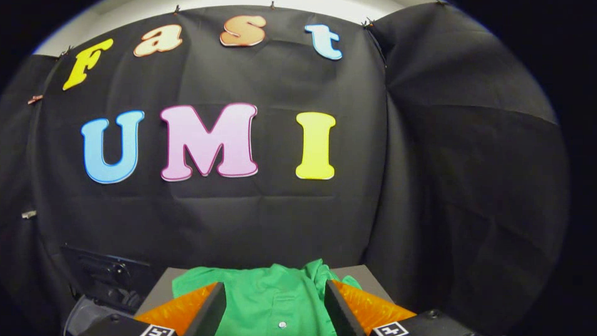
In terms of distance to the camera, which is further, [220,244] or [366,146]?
[366,146]

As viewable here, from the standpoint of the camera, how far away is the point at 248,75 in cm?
72.5

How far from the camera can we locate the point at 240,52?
0.70 meters

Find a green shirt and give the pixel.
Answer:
[272, 328]

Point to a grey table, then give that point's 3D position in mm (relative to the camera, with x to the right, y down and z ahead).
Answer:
(156, 296), at (-230, 230, 208)

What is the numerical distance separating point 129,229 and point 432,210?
1.21 metres

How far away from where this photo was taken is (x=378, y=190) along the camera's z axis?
0.88m

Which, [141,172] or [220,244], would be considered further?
[220,244]

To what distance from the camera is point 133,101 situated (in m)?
0.58

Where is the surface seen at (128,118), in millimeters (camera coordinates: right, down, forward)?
(-648, -264, 579)

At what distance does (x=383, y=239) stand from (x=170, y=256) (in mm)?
948

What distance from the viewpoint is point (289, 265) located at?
809mm

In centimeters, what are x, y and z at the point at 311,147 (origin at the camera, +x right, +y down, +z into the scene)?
(5.0, -9.4, 81.3)

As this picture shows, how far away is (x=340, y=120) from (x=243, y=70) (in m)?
0.46

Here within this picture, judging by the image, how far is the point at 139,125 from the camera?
59.9cm

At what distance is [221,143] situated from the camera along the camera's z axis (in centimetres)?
70.8

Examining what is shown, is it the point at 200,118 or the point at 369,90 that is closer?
the point at 200,118

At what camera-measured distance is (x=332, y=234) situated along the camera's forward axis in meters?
0.87

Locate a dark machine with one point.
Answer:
(106,278)

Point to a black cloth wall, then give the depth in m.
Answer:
[246, 221], 0.745 m

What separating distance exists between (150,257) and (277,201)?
61.7 centimetres
